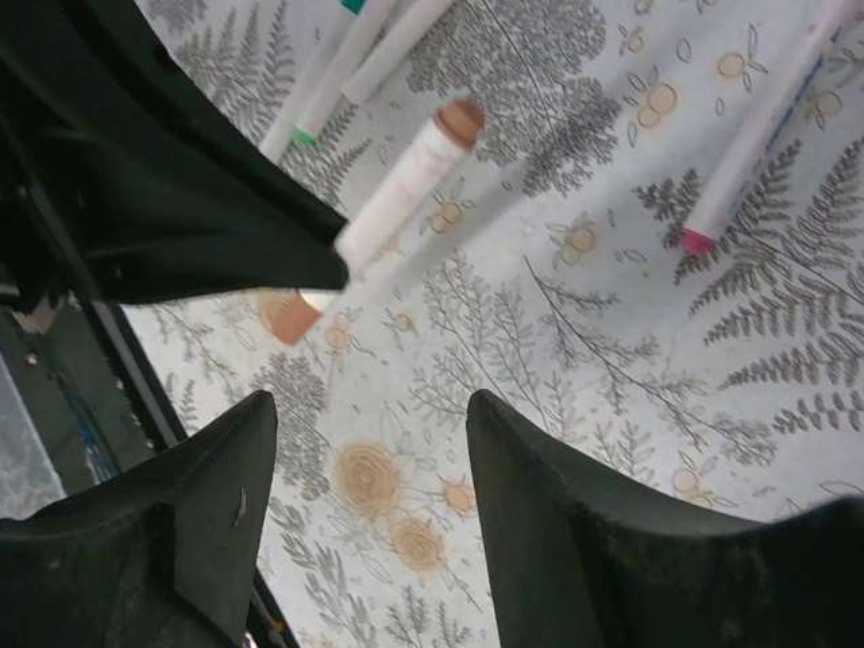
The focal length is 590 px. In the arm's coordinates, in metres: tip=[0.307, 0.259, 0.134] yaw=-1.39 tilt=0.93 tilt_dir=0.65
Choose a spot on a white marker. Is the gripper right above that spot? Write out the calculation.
White marker: pixel (791, 77)
Spot straight below the gripper: (528, 350)
Offset right in the image ≈ 0.093 m
Offset up in the image ≈ 0.098 m
Image right, in the arm's axes = (cos(yaw), sin(yaw)) = (cos(-1.39), sin(-1.39)) = (0.180, -0.984)
Image up, in the arm's axes = (-sin(yaw), cos(yaw)) = (0.984, 0.180)
Move = offset right × image right + offset up × image up = 0.093 × (0.180, -0.984) + 0.098 × (0.984, 0.180) = (0.113, -0.074) m
New position = tip + move = (0.307, 0.259) + (0.113, -0.074) = (0.420, 0.185) m
Distance to move = √(0.113² + (-0.074)²) = 0.135 m
Lined up (within 0.02 m)? 0.135 ≥ 0.02, so no
